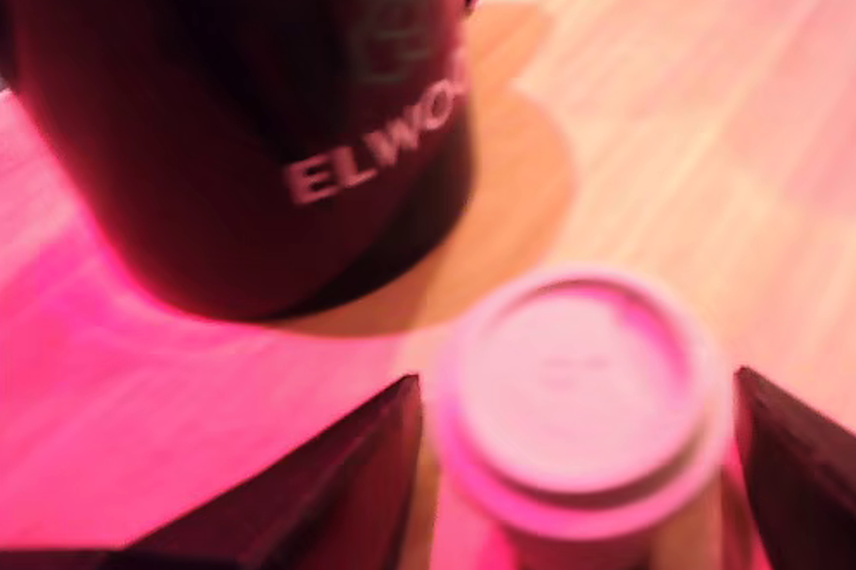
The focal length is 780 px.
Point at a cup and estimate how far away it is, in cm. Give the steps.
Location: (581, 424)
Edges: (475, 505), (695, 321)
Apparent size = √((695 - 475)² + (505 - 321)²) = 287 px
True size ≈ 3.3 cm
Depth = focal length × true size / apparent size = 780 × 3.3 / 287 = 9.0 cm
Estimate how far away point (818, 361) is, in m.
0.142
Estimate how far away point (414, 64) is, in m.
0.130
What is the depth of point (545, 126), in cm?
18.8
